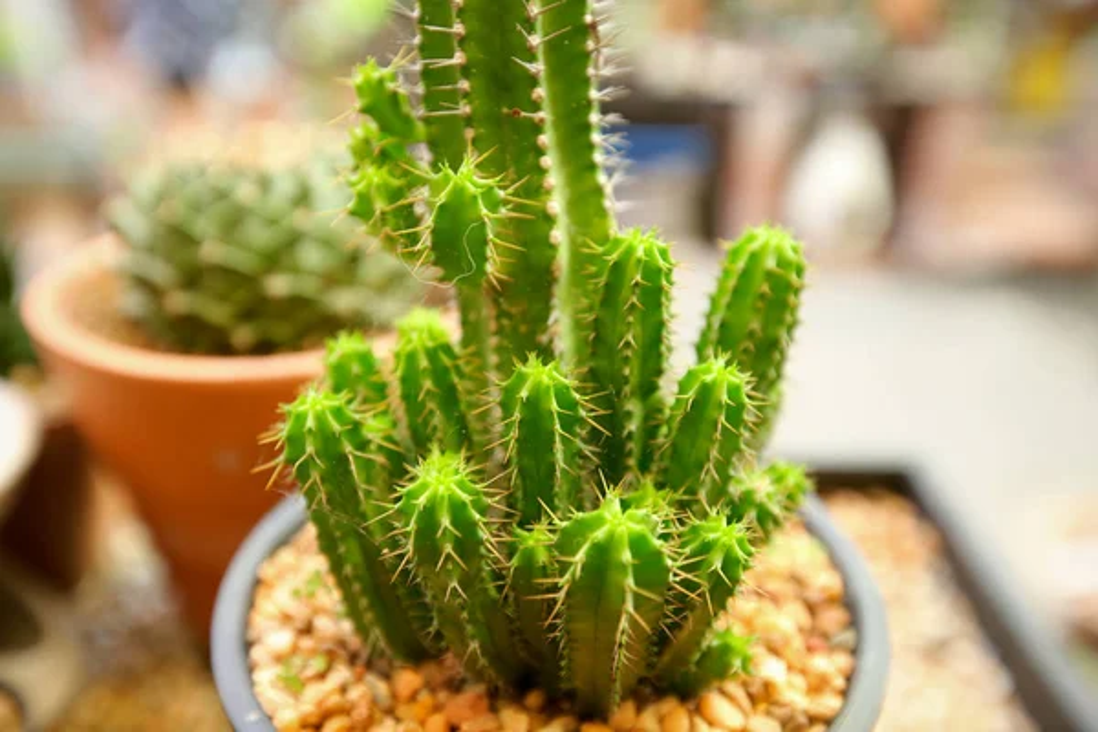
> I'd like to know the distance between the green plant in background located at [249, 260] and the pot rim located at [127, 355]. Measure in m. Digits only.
0.04
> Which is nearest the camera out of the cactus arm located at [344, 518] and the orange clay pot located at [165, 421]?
cactus arm
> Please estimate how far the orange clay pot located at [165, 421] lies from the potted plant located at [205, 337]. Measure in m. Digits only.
0.03
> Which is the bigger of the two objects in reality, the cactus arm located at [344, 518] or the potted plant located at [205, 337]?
potted plant
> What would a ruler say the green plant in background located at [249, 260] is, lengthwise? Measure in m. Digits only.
0.08
